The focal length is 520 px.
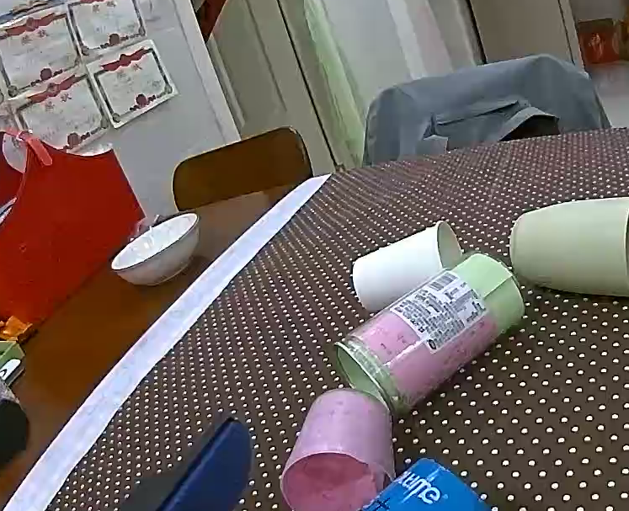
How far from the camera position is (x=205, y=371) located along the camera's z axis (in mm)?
523

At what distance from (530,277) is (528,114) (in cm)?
63.2

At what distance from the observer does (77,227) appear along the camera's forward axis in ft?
3.452

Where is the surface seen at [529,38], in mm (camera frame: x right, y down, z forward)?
(1490, -1631, 3359)

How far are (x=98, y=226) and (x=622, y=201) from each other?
1051 mm

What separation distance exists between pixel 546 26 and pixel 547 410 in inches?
147.10

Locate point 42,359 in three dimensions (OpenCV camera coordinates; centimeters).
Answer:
(-46.4, 16.1, 76.9)

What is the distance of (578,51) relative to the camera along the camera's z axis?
3286 millimetres

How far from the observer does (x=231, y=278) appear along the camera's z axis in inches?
27.75

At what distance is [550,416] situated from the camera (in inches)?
11.56

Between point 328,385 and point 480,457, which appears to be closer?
point 480,457

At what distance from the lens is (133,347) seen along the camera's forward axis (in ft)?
2.088

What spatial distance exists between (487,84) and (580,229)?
733mm

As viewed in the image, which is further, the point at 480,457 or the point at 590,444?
the point at 480,457

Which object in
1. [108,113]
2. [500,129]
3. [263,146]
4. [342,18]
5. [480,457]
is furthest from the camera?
[342,18]

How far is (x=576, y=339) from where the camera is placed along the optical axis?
0.341 m

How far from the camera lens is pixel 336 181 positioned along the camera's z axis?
898 millimetres

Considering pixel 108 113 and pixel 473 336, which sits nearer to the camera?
pixel 473 336

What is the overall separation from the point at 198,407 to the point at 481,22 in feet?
12.368

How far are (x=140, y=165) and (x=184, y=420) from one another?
1172 mm

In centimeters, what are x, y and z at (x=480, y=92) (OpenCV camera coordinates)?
(32.7, -34.0, 99.4)

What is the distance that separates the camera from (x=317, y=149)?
8.880ft

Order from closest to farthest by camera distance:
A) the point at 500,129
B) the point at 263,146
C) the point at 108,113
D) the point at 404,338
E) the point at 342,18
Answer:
the point at 404,338 < the point at 500,129 < the point at 263,146 < the point at 108,113 < the point at 342,18
